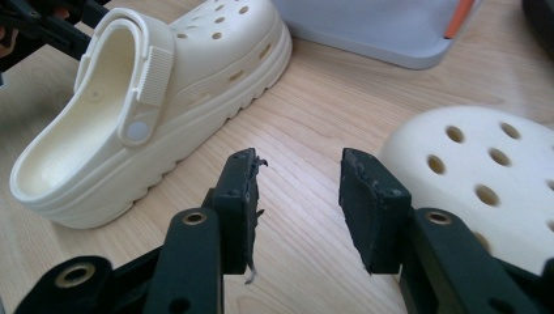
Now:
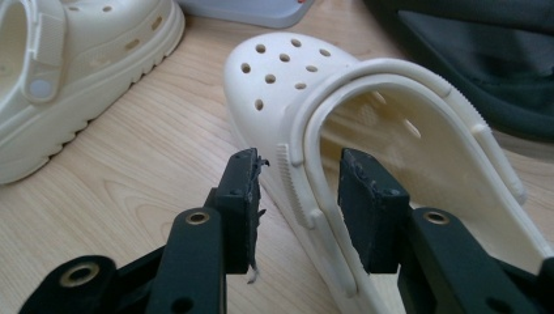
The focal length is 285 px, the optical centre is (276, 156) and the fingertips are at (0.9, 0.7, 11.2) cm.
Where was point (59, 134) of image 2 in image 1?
[147, 177]
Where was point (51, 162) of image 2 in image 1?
[134, 208]
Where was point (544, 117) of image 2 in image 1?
out of view
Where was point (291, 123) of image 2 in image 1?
out of view
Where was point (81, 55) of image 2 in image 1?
[183, 90]
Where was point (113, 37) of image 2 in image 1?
[218, 69]
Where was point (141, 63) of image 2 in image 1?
[241, 97]
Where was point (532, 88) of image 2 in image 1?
out of view
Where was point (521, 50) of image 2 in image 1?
out of view
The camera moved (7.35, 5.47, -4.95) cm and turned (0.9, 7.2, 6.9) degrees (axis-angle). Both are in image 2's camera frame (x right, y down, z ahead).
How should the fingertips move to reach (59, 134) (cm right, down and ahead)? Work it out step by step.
In image 1: (147, 177)
Lens distortion: small
Without the rotation = (147, 177) rotated by (-0.9, -7.2, -6.9) degrees = (105, 202)
Parallax in y = 202 − 134 = 68 px
Pixels from centre = 202 − 156 = 46 px
Depth = (focal length × move down − pixels from centre × move ahead) ÷ parallax = (285 × 5.47 − 46 × (-4.95)) ÷ 68 = (1558.95 − (-227.7)) ÷ 68 = 1786.65 ÷ 68 = 26.3 cm
Right of the camera ≈ -20.2 cm
Down from the camera ≈ -2.1 cm
Offset = (right, down, depth) − fingertips = (-20.2, -2.1, 26.3) − (0.9, 0.7, 11.2) = (-21.1, -2.8, 15.1) cm
Between the fingers? no
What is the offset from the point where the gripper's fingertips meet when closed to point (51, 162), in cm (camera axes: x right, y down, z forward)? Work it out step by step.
In image 1: (134, 208)
Lens distortion: small
Without the rotation = (134, 208) rotated by (-0.9, -7.2, -6.9) degrees = (94, 237)
Parallax in y = 237 − 162 = 75 px
Pixels from centre = 237 − 156 = 81 px
Depth = (focal length × move down − pixels from centre × move ahead) ÷ parallax = (285 × 5.47 − 81 × (-4.95)) ÷ 75 = (1558.95 − (-400.95)) ÷ 75 = 1959.9 ÷ 75 = 26.1 cm
Right of the camera ≈ -20.8 cm
Down from the camera ≈ 0.6 cm
Offset = (right, down, depth) − fingertips = (-20.8, 0.6, 26.1) − (0.9, 0.7, 11.2) = (-21.7, -0.1, 14.9) cm
Between the fingers? no
